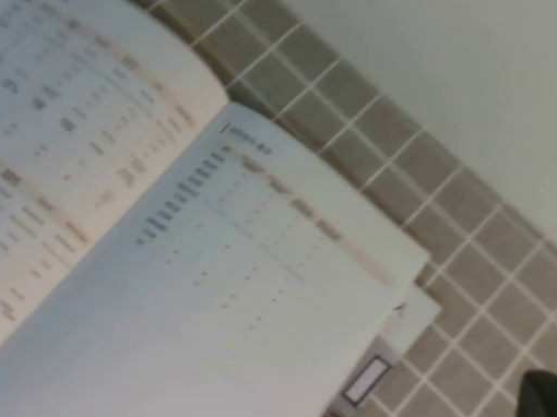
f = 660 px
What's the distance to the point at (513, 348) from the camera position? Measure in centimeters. 51.6 centimeters.
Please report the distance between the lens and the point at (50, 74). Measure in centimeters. 47.8 centimeters.
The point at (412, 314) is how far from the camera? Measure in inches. 19.9 inches.
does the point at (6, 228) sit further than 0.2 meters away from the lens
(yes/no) Yes.
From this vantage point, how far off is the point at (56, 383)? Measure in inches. 17.7 inches.
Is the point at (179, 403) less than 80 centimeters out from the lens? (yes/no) Yes.
